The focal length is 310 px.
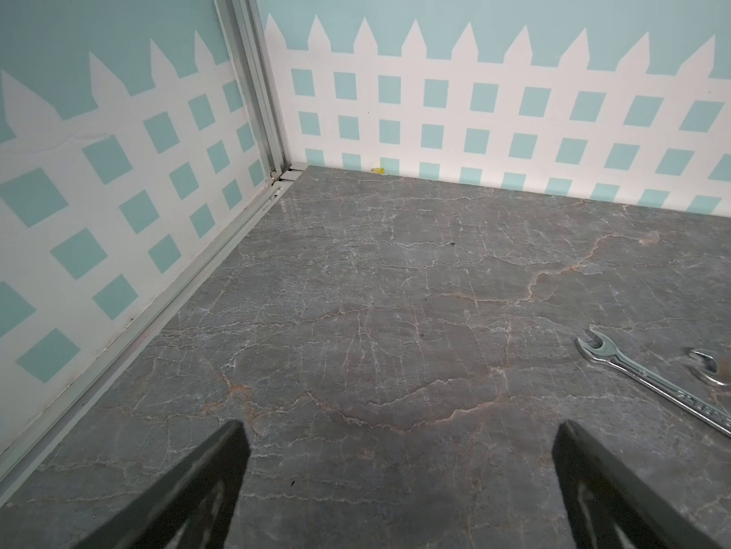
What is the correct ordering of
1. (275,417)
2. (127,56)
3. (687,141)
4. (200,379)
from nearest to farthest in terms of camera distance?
(275,417)
(200,379)
(127,56)
(687,141)

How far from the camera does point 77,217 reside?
0.907 feet

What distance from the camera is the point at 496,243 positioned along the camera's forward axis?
0.31m

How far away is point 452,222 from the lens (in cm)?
33.6

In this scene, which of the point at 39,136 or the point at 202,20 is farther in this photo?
the point at 202,20

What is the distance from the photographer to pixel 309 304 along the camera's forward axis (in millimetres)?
270

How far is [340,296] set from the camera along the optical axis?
0.899 ft

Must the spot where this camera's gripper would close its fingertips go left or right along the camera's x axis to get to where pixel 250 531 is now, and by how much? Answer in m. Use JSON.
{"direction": "left", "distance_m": 0.068}

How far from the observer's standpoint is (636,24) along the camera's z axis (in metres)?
0.27

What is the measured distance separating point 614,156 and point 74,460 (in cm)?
56.1

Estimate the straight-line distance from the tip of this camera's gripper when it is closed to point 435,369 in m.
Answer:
0.13

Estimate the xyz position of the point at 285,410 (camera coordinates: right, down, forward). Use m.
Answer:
(-0.051, 0.083, 0.210)

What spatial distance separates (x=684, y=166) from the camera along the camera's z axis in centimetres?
33.1

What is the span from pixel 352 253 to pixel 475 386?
166 mm

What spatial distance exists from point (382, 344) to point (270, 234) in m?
0.18

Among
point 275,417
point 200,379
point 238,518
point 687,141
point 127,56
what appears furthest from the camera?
point 687,141

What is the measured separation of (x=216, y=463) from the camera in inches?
3.39

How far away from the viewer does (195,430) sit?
20.7 centimetres

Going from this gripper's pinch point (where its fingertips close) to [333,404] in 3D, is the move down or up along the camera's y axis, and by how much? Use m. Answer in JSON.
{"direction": "down", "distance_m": 0.032}

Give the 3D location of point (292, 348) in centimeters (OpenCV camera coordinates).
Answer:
(-5.3, 5.2, 24.1)

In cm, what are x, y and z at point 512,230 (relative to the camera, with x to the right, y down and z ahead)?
(16.3, -4.6, 31.9)

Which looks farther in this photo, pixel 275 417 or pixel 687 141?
pixel 687 141

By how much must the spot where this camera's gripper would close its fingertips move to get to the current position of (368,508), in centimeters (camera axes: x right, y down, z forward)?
(-0.8, 7.0, 7.4)

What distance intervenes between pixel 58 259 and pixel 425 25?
1.326ft

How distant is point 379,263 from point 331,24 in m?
0.28

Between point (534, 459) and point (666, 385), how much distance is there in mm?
111

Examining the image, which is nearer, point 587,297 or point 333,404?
point 333,404
